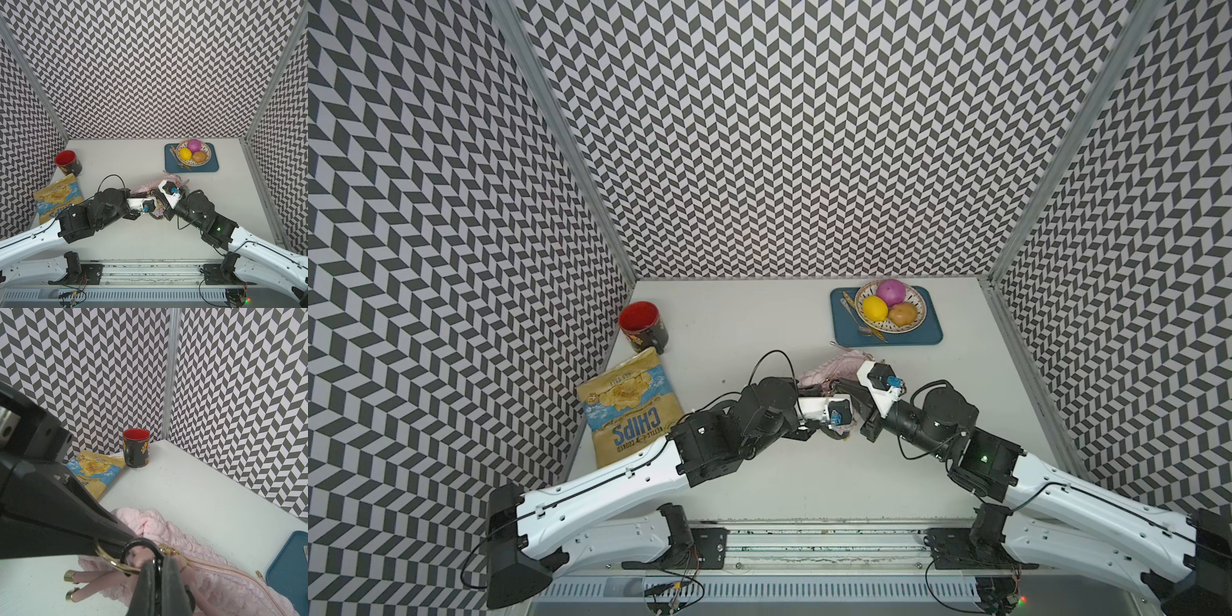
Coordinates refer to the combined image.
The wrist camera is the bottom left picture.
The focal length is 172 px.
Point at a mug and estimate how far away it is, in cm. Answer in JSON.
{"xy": [136, 453], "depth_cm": 60.0}
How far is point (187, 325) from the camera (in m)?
0.61
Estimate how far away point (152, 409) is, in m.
0.78
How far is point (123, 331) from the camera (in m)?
0.57
